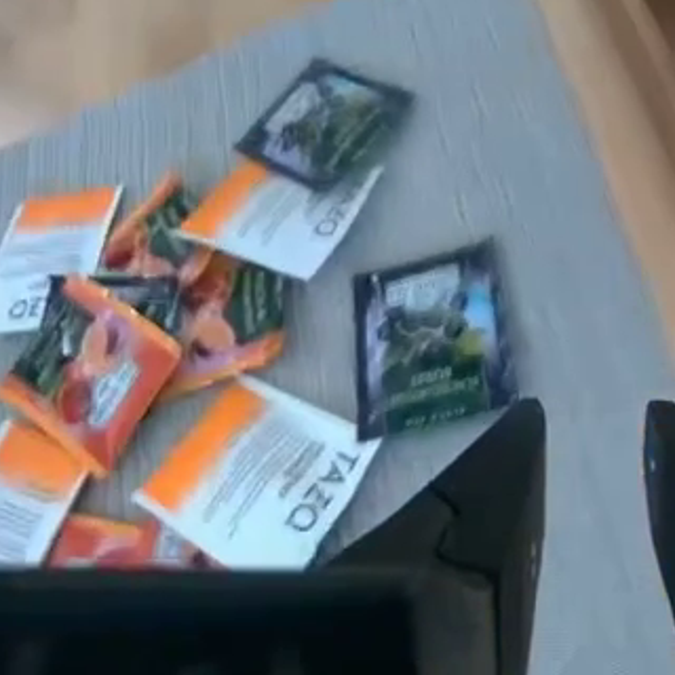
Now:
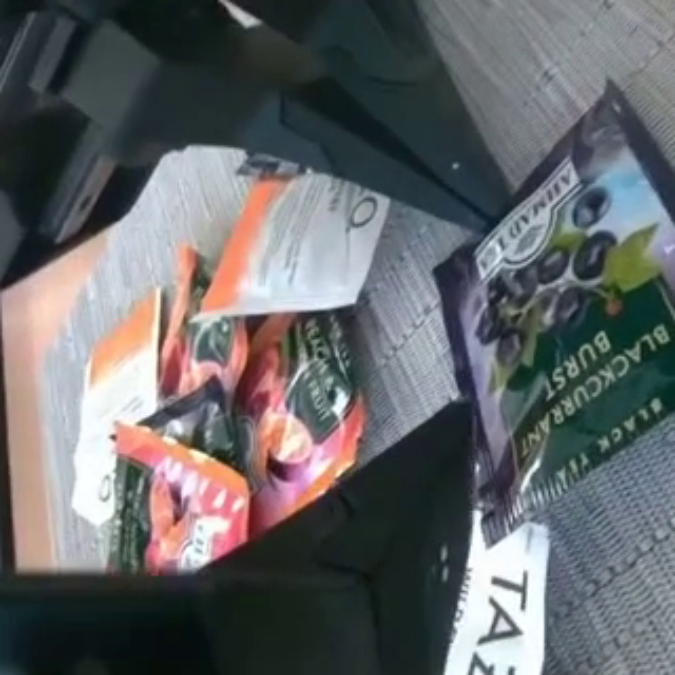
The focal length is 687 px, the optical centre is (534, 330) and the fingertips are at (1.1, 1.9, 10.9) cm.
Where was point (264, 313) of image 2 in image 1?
[236, 255]
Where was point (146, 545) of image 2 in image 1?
[66, 362]
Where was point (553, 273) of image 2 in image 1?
[431, 324]
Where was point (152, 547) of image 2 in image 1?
[74, 365]
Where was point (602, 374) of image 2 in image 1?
[441, 386]
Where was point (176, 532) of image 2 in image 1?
[103, 363]
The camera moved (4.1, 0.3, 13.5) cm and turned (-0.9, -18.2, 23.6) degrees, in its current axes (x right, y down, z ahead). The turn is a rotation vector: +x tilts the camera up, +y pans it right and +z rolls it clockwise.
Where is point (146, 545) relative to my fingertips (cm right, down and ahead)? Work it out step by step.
Same point in image 1: (66, 362)
Lens distortion: small
Corrected for the turn = (66, 362) rotated by (0.9, 18.2, -23.6) degrees = (372, 467)
Shift in x = 372 - 146 = 226 px
Pixels from centre = 372 - 534 = -162 px
Depth = (focal length * move right - pixels from centre * move ahead) / shift = (687 * 4.1 - (-162) * 13.5) / 226 = (2816.7 - (-2187)) / 226 = 5003.7 / 226 = 22.1 cm
Right of the camera ~ -12.6 cm
Down from the camera ~ 7.0 cm
From the fingertips = (right, down, depth) - fingertips = (-12.6, 7.0, 22.1) - (1.1, 1.9, 10.9) = (-13.7, 5.1, 11.2) cm
Between the fingers? no
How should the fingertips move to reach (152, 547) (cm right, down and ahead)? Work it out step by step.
Same point in image 1: (74, 365)
Lens distortion: small
Corrected for the turn = (74, 365) rotated by (0.9, 18.2, -23.6) degrees = (379, 467)
Shift in x = 379 - 152 = 227 px
Pixels from centre = 379 - 534 = -155 px
Depth = (focal length * move right - pixels from centre * move ahead) / shift = (687 * 4.1 - (-155) * 13.5) / 227 = (2816.7 - (-2092.5)) / 227 = 4909.2 / 227 = 21.6 cm
Right of the camera = (x - centre x) * depth / focal length = (152 - 534) * 21.6 / 687 = -12.0 cm
Down from the camera = (y - centre y) * depth / focal length = (547 - 330) * 21.6 / 687 = 6.8 cm
From the fingertips = (right, down, depth) - fingertips = (-12.0, 6.8, 21.6) - (1.1, 1.9, 10.9) = (-13.1, 4.9, 10.7) cm
Between the fingers? no
